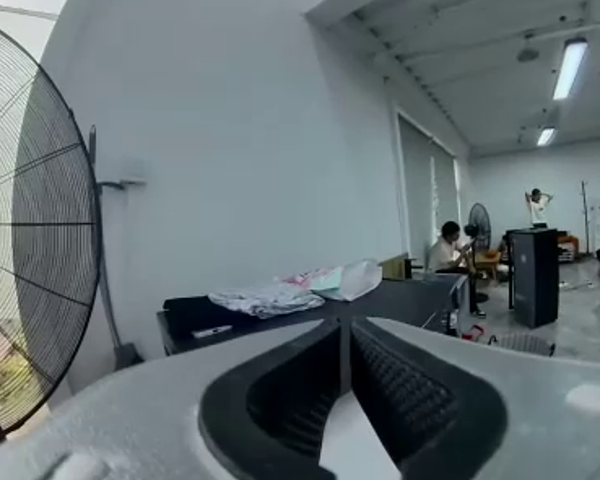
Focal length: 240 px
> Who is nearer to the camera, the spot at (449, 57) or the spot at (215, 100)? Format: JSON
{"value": "spot at (215, 100)"}
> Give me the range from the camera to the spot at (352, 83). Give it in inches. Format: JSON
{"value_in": 61.4}
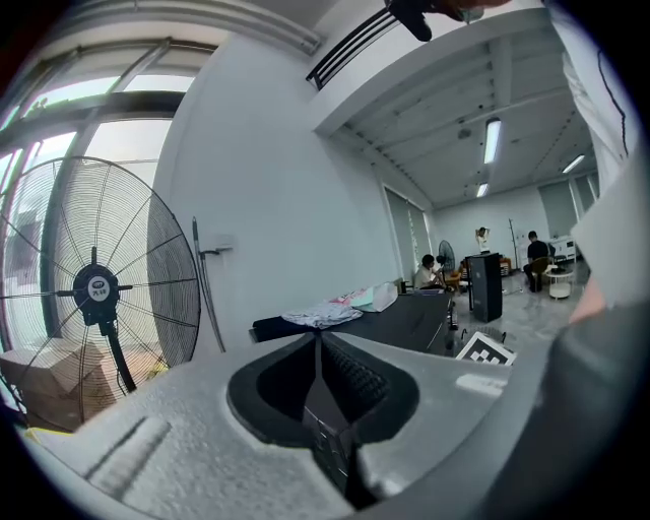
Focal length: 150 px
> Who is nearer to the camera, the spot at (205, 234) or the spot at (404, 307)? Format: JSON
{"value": "spot at (404, 307)"}
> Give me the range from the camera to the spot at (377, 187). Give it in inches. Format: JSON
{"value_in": 78.0}
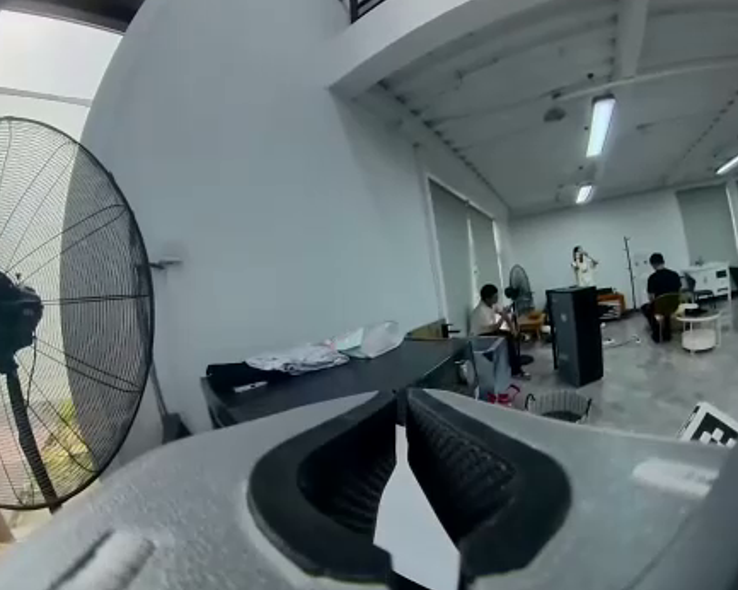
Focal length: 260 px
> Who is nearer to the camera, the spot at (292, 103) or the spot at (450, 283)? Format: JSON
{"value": "spot at (292, 103)"}
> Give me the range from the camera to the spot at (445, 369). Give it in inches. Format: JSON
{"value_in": 22.5}
